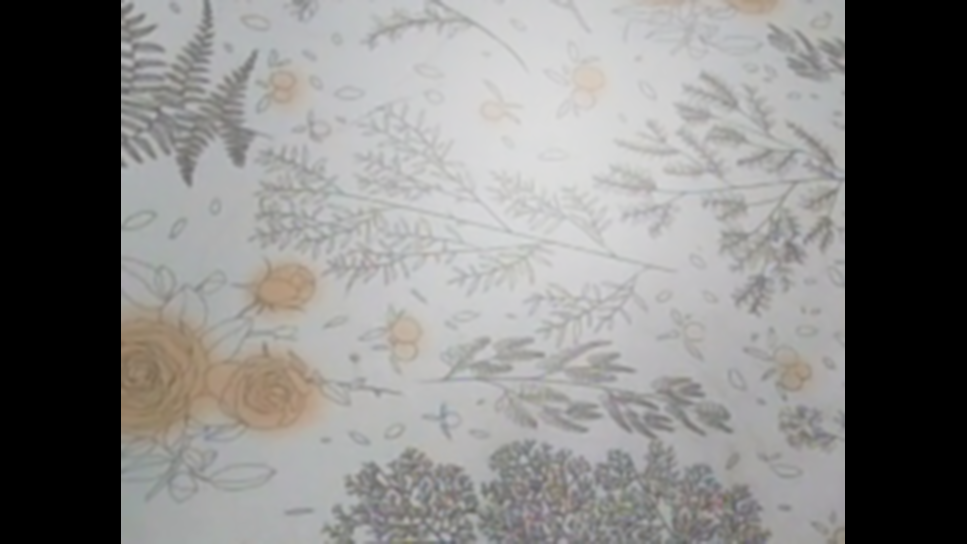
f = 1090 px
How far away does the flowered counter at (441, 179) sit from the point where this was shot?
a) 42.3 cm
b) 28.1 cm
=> a
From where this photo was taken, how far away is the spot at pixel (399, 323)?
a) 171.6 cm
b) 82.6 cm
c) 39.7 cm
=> c
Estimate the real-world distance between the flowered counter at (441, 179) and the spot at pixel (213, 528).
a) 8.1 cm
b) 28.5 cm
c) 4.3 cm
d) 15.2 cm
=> d
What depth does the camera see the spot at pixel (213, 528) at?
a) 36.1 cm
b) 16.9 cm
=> a
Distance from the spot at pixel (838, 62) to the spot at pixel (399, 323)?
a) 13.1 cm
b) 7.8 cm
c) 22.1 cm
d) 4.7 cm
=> c
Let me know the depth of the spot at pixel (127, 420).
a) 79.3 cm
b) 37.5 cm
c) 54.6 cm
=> b
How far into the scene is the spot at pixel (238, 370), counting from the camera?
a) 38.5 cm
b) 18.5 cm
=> a
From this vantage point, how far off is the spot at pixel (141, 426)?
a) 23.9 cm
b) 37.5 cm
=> b
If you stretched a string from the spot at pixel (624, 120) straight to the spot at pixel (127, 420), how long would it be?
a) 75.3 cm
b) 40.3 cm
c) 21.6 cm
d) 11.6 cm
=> c
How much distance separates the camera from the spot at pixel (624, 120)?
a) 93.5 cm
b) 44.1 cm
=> b
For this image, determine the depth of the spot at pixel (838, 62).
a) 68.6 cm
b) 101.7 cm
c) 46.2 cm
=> c
